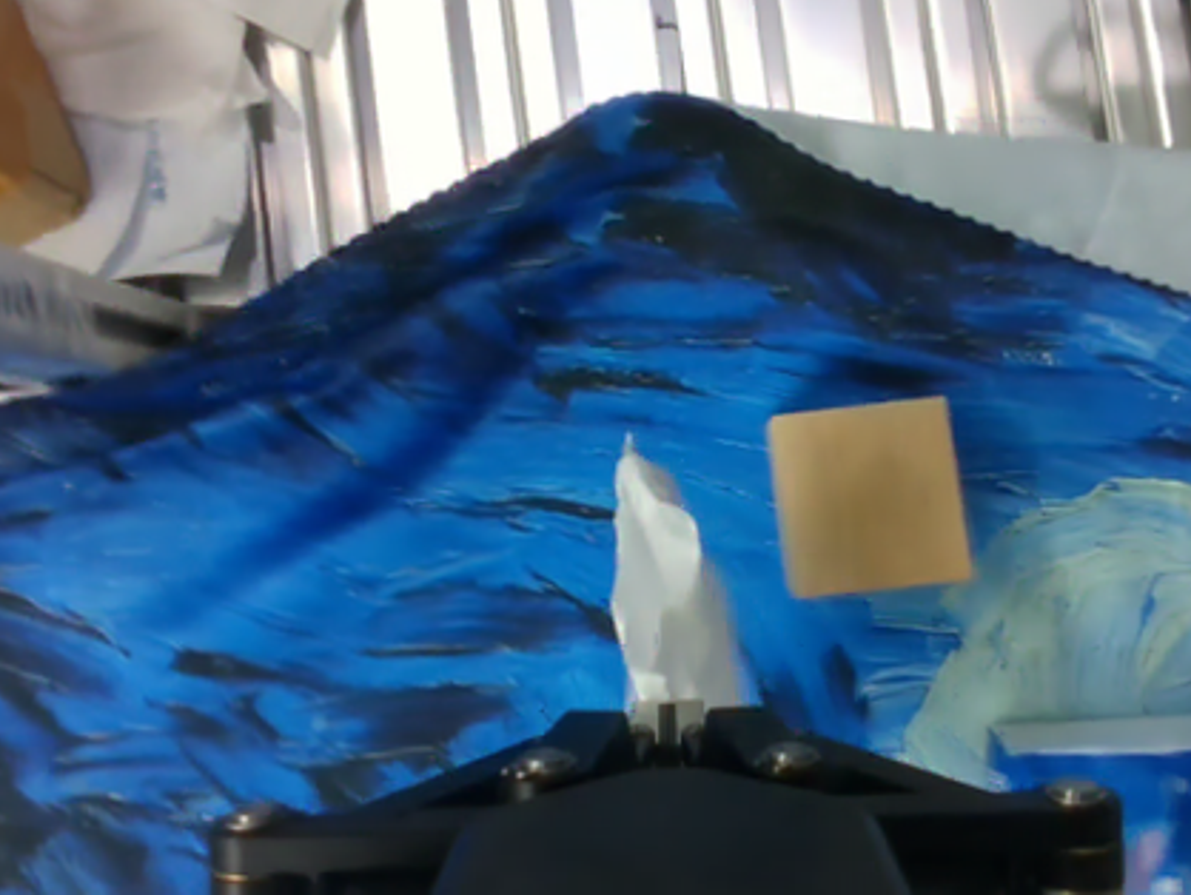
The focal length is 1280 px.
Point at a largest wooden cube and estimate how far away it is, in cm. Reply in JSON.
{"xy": [870, 497], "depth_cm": 41.3}
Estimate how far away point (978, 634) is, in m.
0.462
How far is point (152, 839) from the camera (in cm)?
45.9
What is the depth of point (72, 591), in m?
0.468
